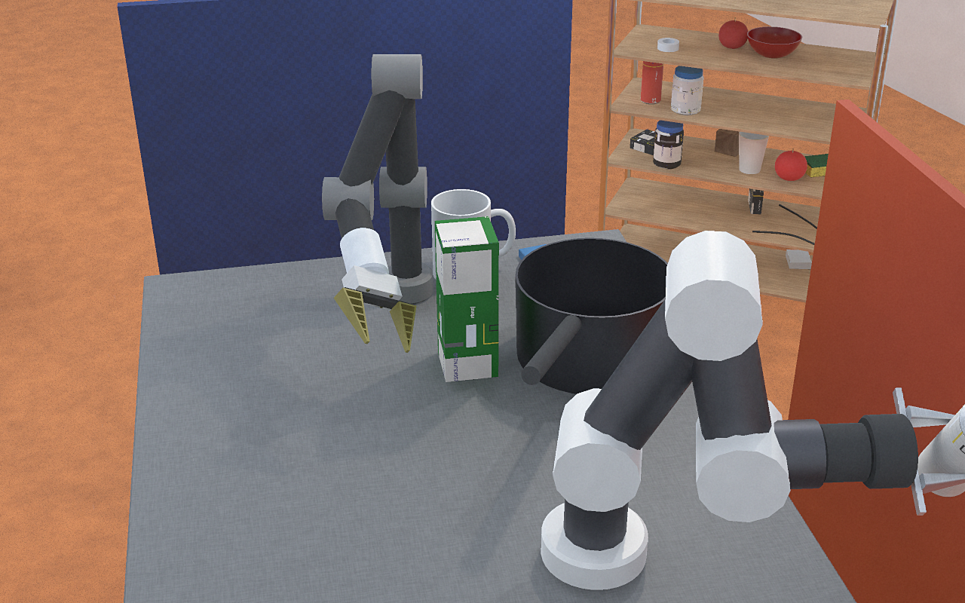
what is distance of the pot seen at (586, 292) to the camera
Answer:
Roughly 168 cm.
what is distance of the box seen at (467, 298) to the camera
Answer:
Roughly 150 cm.
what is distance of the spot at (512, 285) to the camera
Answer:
Roughly 176 cm.
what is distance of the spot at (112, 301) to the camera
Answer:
Roughly 328 cm.
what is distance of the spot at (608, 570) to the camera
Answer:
Roughly 122 cm.
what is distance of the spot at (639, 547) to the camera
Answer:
Roughly 124 cm.
